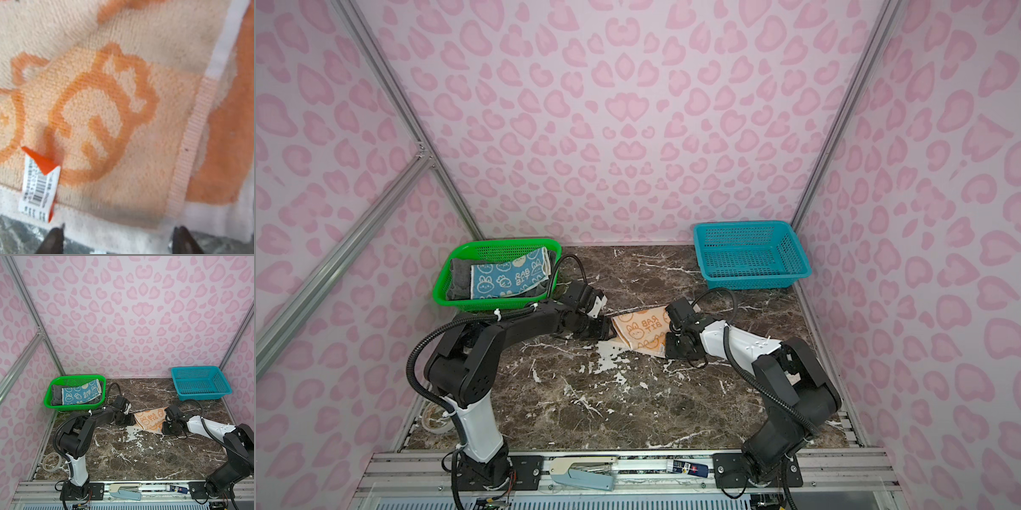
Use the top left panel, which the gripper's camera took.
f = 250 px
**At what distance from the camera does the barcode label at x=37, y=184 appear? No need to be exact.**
About 0.11 m.

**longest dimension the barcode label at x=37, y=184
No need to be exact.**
0.03 m end to end.

